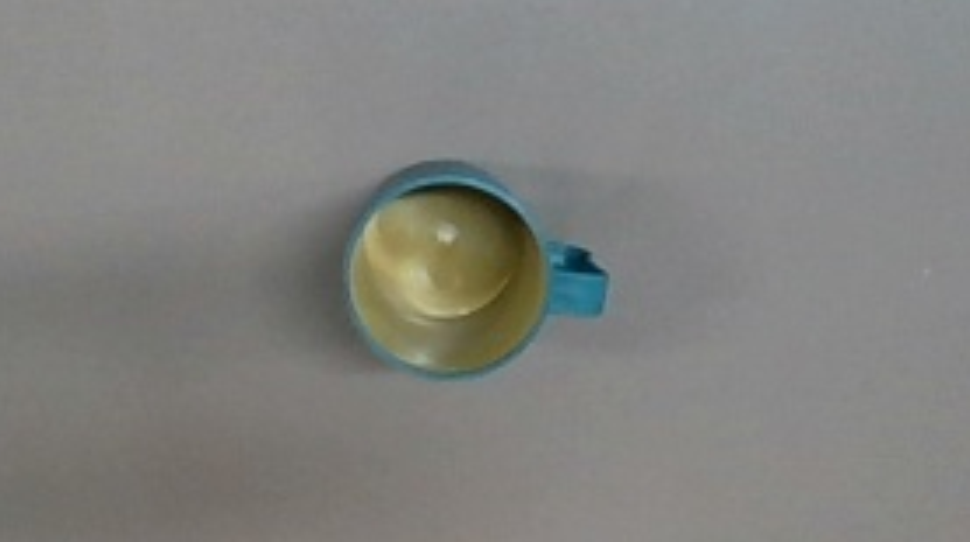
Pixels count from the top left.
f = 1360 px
Query: Tell me the distance from the viewpoint to the cup at <453, 271>.
Result: 62.6 centimeters
Query: will need to grip the cup at <453, 271>, how wide is it
Result: 9.4 centimeters
